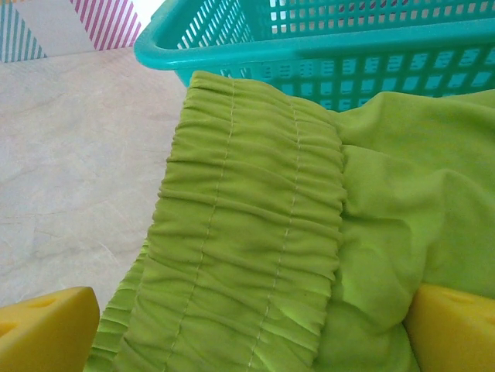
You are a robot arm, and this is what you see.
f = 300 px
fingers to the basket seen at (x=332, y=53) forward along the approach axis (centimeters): 6
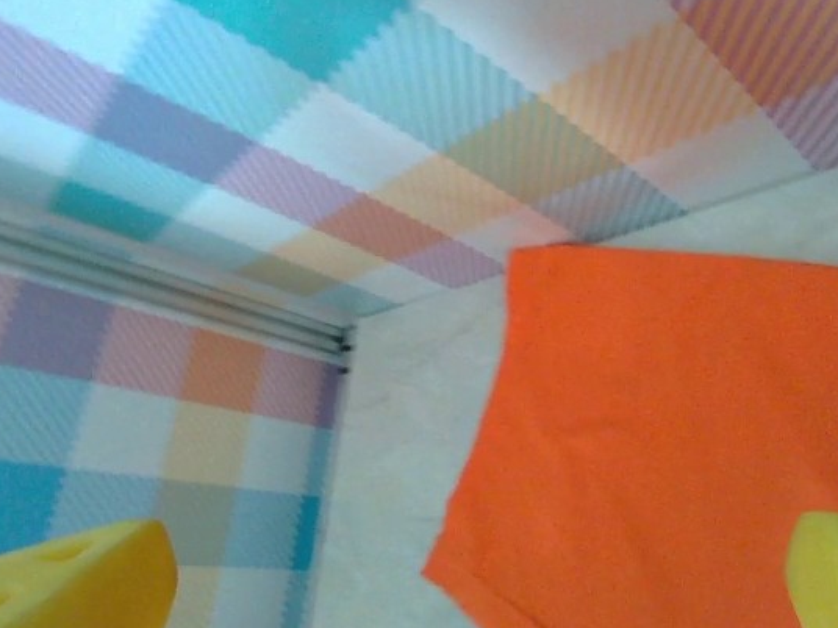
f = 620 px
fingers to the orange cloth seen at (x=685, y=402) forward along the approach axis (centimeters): 27
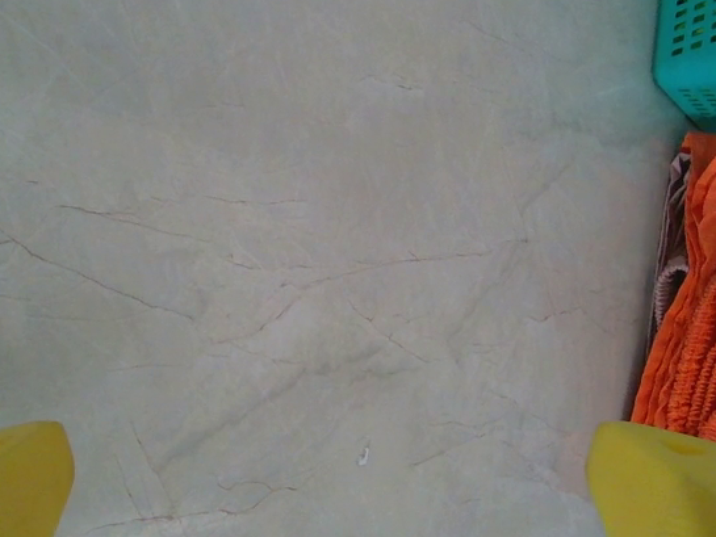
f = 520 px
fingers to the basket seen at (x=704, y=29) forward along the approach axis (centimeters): 34
